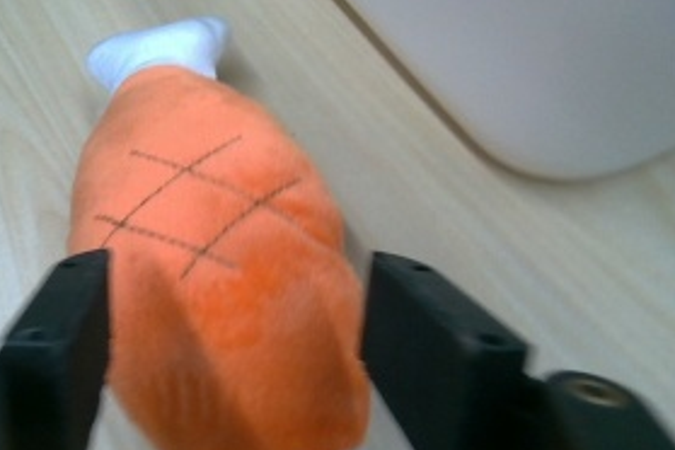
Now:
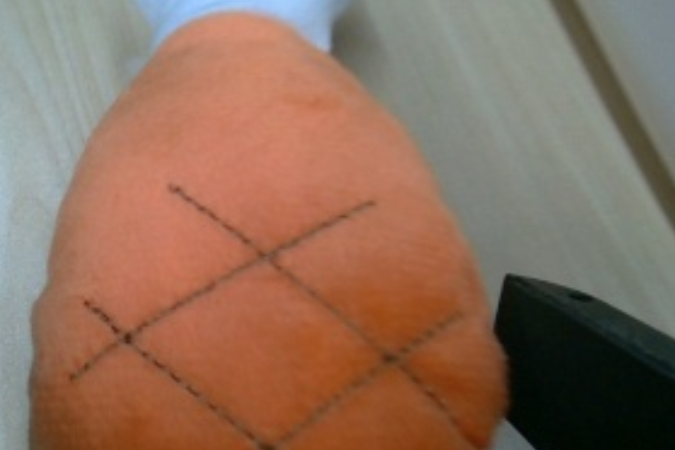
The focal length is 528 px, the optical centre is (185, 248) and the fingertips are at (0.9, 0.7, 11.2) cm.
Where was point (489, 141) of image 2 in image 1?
[338, 116]
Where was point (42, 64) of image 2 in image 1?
[41, 131]
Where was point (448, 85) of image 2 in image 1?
[305, 89]
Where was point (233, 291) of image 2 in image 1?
[171, 188]
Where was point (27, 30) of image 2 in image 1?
[28, 113]
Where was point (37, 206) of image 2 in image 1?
[53, 217]
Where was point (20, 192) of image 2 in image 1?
[42, 209]
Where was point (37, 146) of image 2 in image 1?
[47, 180]
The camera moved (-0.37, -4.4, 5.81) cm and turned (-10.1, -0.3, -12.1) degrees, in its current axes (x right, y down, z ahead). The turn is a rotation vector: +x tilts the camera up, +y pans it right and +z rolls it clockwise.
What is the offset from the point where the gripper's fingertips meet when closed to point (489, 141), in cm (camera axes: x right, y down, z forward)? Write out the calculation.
Match in image 1: (338, 116)
Lens distortion: small
With the camera's turn undone = (338, 116) rotated by (10.1, 0.3, 12.1) degrees = (386, 50)
Shift in x = 386 - 489 = -103 px
Pixels from centre = 386 - 185 = 201 px
Depth = (focal length · move right - pixels from centre · move ahead) / shift = (528 · (-0.37) - 201 · 5.81) / (-103) = (-195.36 - 1167.81) / (-103) = -1363.17 / (-103) = 13.2 cm
Right of the camera = (x - centre x) · depth / focal length = (489 - 185) · 13.2 / 528 = 7.6 cm
Down from the camera = (y - centre y) · depth / focal length = (141 - 248) · 13.2 / 528 = -2.7 cm
From the fingertips = (right, down, depth) - fingertips = (7.6, -2.7, 13.2) - (0.9, 0.7, 11.2) = (6.7, -3.4, 2.0) cm
Is that point where the fingertips would close? no
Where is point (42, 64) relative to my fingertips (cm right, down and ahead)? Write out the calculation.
Match in image 1: (41, 131)
Lens distortion: small
With the camera's turn undone = (41, 131) rotated by (10.1, 0.3, 12.1) degrees = (75, -1)
Shift in y = -1 - 64 = -65 px
Pixels from centre = -1 - 248 = -249 px
Depth = (focal length · move down - pixels from centre · move ahead) / shift = (528 · (-4.4) - (-249) · 5.81) / (-65) = (-2323.2 - (-1446.69)) / (-65) = -876.51 / (-65) = 13.5 cm
Right of the camera = (x - centre x) · depth / focal length = (42 - 185) · 13.5 / 528 = -3.7 cm
Down from the camera = (y - centre y) · depth / focal length = (64 - 248) · 13.5 / 528 = -4.7 cm
From the fingertips = (right, down, depth) - fingertips = (-3.7, -4.7, 13.5) - (0.9, 0.7, 11.2) = (-4.6, -5.4, 2.3) cm
Is that point where the fingertips would close? no
